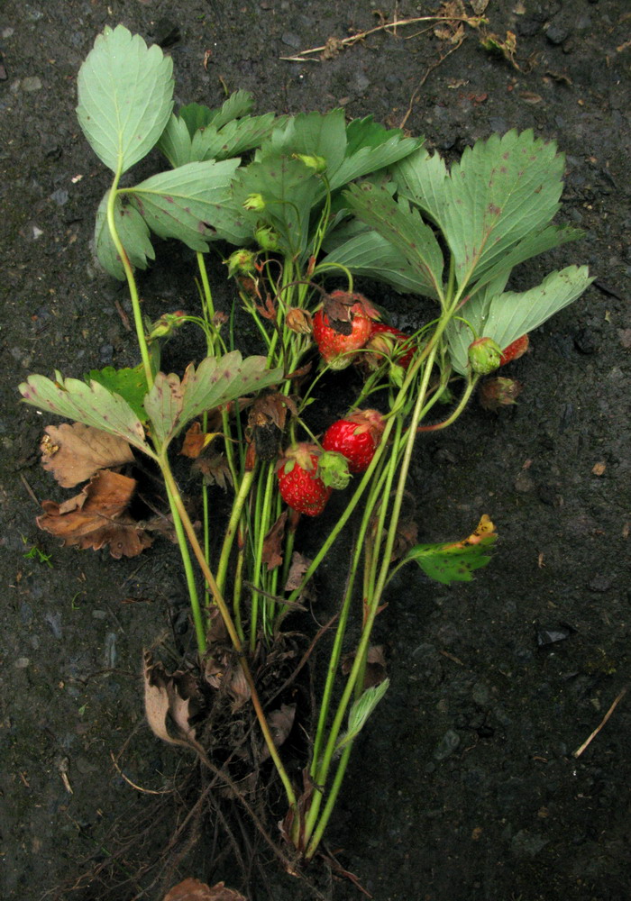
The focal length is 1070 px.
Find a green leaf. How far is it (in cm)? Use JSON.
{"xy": [498, 199], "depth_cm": 29.0}
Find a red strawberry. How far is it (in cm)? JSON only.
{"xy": [342, 327], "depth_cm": 29.5}
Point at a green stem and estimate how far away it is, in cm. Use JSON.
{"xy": [131, 284], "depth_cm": 30.3}
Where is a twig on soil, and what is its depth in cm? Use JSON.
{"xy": [381, 28], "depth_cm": 34.6}
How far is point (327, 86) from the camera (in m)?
0.34
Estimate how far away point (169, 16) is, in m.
0.35
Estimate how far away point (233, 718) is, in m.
0.30
